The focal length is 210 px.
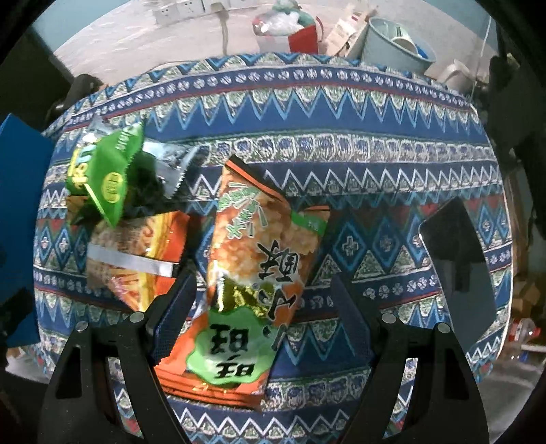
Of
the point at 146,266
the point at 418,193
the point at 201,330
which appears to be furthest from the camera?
the point at 418,193

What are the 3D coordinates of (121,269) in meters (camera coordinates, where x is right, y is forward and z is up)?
(-0.096, 0.115, -0.033)

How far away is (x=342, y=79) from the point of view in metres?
0.169

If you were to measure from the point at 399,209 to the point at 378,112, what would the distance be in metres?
0.100

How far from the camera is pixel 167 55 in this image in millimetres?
580

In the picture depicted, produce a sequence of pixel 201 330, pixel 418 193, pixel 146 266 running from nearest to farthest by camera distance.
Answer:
1. pixel 201 330
2. pixel 146 266
3. pixel 418 193

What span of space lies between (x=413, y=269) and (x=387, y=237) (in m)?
0.041

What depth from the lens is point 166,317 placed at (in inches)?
2.84

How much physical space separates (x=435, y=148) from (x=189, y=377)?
1.001ft

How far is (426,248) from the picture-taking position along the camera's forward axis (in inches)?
5.76

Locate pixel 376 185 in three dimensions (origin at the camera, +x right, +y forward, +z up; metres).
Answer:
(0.100, 0.168, 0.032)

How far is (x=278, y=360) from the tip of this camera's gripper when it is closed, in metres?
0.072

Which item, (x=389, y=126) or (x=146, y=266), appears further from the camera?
(x=389, y=126)

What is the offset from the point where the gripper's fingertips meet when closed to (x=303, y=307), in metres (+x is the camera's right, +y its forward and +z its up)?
(0.029, 0.021, -0.029)

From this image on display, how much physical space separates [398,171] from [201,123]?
193 millimetres

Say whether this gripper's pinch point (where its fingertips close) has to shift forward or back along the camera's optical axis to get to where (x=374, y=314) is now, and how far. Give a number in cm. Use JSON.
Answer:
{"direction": "back", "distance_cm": 5.7}

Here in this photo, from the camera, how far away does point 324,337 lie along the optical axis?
0.461ft

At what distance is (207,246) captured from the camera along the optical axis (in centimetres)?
16.4

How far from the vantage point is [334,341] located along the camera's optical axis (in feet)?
0.455

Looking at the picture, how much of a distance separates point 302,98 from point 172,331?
0.676ft

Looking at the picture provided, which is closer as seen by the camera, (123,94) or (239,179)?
(239,179)

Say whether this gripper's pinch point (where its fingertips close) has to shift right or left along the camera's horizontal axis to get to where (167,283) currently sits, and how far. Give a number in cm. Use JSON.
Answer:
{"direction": "left", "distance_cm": 6.9}

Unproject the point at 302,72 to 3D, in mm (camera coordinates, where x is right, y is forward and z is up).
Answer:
(38, 171, 149)

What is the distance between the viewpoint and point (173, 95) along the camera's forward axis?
17.7 cm

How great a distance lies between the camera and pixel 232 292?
0.107m

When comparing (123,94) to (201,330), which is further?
(123,94)

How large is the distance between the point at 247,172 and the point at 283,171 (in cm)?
4.7
